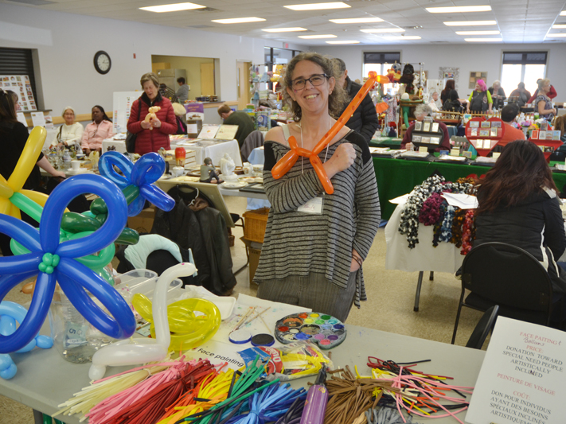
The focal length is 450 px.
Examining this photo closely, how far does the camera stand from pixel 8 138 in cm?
330

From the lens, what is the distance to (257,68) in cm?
1062

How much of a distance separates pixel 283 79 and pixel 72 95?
8.22 metres

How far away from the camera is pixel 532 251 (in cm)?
217

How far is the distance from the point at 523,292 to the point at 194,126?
4902mm

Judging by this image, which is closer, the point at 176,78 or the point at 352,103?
the point at 352,103

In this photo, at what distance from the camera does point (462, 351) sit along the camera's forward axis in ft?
3.95

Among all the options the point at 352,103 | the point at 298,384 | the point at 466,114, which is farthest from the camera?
the point at 466,114

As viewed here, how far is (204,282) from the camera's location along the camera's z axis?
3.17m

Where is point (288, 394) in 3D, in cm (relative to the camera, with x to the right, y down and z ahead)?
(1, 40, 99)

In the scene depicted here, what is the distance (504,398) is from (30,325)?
99cm

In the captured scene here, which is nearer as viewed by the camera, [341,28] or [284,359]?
[284,359]

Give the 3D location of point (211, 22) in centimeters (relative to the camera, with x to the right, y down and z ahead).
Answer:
(-158, -419, 993)

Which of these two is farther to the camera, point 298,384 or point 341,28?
point 341,28

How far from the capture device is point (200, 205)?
3.07 meters

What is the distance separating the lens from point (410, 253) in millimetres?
3070

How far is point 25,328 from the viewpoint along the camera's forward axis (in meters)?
0.93

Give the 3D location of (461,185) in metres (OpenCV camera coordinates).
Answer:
(1.27, -0.19, 3.15)

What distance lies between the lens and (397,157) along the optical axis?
4580 mm

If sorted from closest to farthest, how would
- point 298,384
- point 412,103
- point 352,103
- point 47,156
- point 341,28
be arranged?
point 298,384
point 352,103
point 47,156
point 412,103
point 341,28

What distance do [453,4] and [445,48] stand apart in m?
9.59

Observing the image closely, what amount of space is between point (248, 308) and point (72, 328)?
1.67 feet

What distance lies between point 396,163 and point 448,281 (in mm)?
1484
